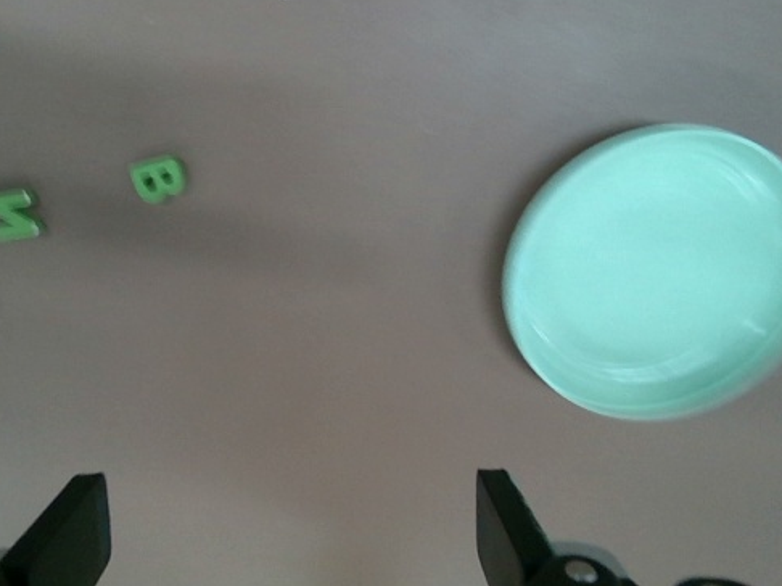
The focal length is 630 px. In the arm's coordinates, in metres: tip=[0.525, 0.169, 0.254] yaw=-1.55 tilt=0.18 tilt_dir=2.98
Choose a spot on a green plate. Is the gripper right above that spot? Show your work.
Green plate: pixel (663, 277)
Spot straight below the gripper: (325, 231)
Gap right in the picture ≈ 0.227 m
Gap up in the picture ≈ -0.034 m
Picture right, in the arm's axes = (cos(yaw), sin(yaw)) = (cos(-1.55), sin(-1.55)) = (0.021, -1.000)
Picture up, in the arm's axes = (-sin(yaw), cos(yaw)) = (1.000, 0.021)
Move = gap right * picture right + gap up * picture up = 0.227 * (0.021, -1.000) + (-0.034) * (1.000, 0.021) = (-0.029, -0.228) m
Goal = tip + move = (0.525, 0.169) + (-0.029, -0.228) = (0.496, -0.059) m
Distance to move = sqrt((-0.029)^2 + (-0.228)^2) = 0.230 m
Lined up (within 0.02 m)? 0.230 >= 0.02, so no
